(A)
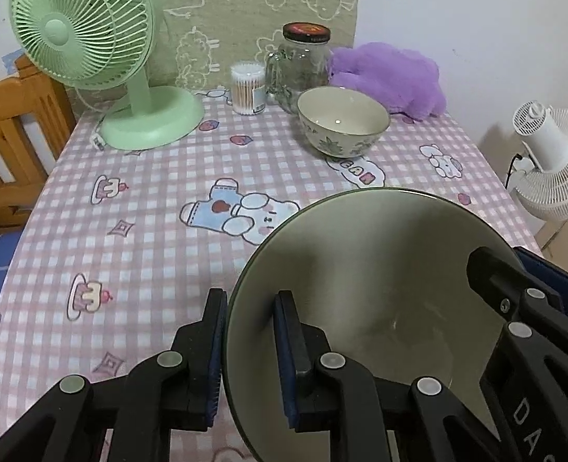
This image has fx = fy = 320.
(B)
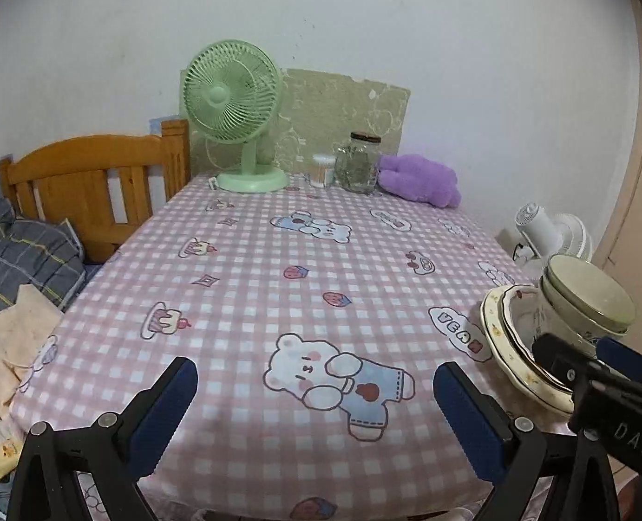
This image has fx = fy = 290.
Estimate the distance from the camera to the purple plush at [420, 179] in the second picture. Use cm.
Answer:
It's roughly 64.1 centimetres from the lens.
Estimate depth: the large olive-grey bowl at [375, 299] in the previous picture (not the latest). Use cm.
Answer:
14.9 centimetres or so.
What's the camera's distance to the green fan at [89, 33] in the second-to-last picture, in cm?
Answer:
Maybe 23.6 centimetres.
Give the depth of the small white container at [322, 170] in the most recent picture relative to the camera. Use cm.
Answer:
About 62.0 centimetres.
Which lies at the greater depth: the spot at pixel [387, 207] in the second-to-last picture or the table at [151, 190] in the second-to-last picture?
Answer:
The table at [151, 190] in the second-to-last picture is farther.
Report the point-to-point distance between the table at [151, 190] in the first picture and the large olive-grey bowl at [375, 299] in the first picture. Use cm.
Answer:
Best guess: 31.1 centimetres.
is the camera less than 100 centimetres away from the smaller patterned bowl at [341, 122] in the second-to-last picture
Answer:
Yes
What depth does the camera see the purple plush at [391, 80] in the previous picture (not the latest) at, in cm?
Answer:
Maybe 46.5 centimetres.
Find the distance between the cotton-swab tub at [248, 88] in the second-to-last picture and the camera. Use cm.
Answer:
The cotton-swab tub at [248, 88] in the second-to-last picture sits about 44.0 centimetres away.
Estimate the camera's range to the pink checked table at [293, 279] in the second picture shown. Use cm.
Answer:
About 34.1 centimetres.
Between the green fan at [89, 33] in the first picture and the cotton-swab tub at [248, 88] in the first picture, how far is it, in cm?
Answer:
25.0 centimetres or so.
